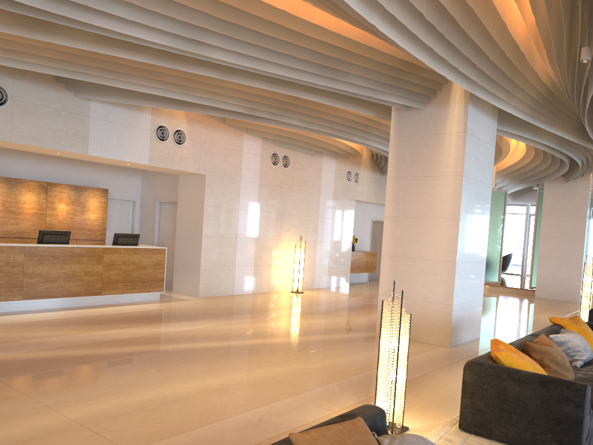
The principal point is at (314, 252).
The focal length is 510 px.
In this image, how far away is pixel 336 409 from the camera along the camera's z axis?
4554mm

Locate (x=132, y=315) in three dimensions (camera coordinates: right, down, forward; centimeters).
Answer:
(-295, 103, 836)

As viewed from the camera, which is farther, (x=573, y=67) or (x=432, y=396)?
(x=573, y=67)

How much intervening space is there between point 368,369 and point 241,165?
6.91 metres

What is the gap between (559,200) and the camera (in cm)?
1545

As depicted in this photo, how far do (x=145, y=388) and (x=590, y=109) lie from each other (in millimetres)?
7714

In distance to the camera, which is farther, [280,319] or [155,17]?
[280,319]

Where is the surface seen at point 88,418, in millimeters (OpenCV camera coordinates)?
(-1742, 1286, 3968)

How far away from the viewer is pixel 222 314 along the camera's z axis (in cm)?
897

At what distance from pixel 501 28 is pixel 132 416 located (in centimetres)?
560

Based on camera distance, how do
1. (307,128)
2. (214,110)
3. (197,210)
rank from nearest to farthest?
(214,110) < (307,128) < (197,210)

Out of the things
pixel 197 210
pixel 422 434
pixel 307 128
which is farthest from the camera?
pixel 197 210

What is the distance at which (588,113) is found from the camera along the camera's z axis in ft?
26.1

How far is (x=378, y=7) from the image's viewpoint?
15.7ft

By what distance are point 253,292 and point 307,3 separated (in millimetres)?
7734

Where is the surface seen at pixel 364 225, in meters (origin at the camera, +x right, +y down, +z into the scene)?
(1.65, -0.89, 16.85)

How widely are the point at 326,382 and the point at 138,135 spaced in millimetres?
6368

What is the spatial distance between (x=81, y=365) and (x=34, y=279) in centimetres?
358

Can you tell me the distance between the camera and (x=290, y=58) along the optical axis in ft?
20.9

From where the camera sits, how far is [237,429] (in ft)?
13.0

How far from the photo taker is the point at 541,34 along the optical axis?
582 cm

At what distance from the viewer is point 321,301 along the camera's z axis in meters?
11.6

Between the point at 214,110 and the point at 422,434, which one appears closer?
the point at 422,434
